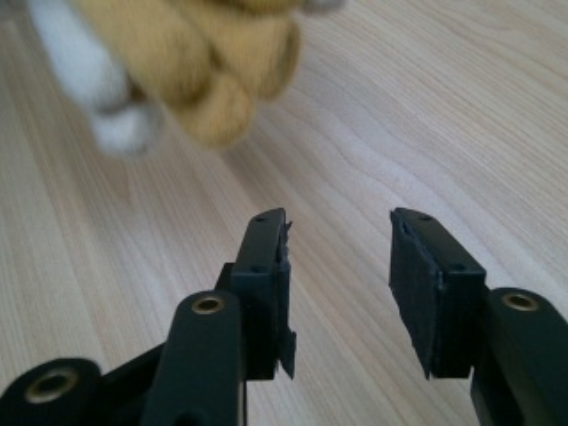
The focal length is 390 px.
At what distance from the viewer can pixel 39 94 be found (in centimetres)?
27.3

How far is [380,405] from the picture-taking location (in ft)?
0.472

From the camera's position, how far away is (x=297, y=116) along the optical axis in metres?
0.218

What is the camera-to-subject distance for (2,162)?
0.816 feet

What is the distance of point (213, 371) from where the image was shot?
5.4 centimetres

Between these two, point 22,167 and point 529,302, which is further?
point 22,167

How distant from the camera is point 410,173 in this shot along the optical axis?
0.187 metres

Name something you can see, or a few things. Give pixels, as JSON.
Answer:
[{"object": "toy", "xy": [197, 61]}]

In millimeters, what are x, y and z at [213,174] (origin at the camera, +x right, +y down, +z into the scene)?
(-37, -21, 210)

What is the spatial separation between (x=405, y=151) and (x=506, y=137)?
1.98 inches

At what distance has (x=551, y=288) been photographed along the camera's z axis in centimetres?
15.0

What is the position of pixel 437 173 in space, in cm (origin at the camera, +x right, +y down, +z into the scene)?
(7.5, -2.0, 18.4)

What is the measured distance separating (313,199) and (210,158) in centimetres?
6.5

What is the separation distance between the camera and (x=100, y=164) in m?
0.231

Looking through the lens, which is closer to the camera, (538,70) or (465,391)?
(465,391)

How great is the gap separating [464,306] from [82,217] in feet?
0.670

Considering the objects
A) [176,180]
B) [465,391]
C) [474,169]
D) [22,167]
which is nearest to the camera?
[465,391]

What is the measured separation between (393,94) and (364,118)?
22mm
